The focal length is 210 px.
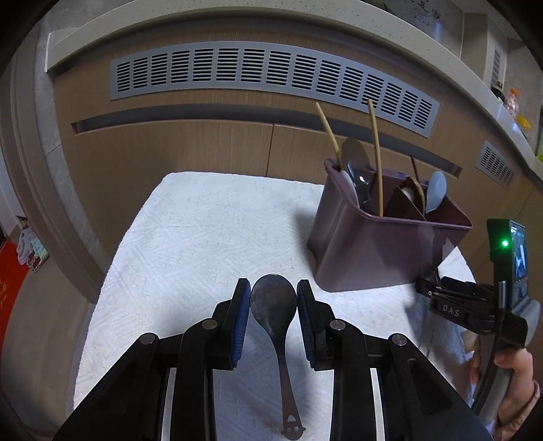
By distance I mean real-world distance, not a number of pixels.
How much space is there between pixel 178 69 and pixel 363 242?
0.336 meters

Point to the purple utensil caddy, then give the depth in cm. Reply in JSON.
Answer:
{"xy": [380, 251], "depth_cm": 15.9}

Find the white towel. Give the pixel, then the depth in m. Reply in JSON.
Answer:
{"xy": [190, 237], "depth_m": 0.227}

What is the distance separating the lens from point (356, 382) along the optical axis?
0.045 metres

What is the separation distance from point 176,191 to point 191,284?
15.9 cm

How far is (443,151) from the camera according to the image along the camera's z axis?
29.5cm

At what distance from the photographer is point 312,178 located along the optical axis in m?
0.361

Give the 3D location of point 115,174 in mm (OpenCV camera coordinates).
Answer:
(-330, -116, 339)

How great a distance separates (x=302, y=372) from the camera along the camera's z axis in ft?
0.464

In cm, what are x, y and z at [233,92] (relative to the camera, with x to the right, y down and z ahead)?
(-5.7, -20.2, 25.7)

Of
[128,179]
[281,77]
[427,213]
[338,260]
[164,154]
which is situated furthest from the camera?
[128,179]

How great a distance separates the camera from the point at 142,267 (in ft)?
0.609

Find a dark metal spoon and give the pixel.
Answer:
[273, 312]

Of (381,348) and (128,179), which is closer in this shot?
(381,348)

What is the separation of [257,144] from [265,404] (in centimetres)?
33.8

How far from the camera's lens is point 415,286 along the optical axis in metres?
0.217

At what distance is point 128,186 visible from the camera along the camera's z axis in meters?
0.361

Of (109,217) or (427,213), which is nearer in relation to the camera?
(427,213)

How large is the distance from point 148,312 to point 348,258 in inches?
7.26

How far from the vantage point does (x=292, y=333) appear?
0.167 metres
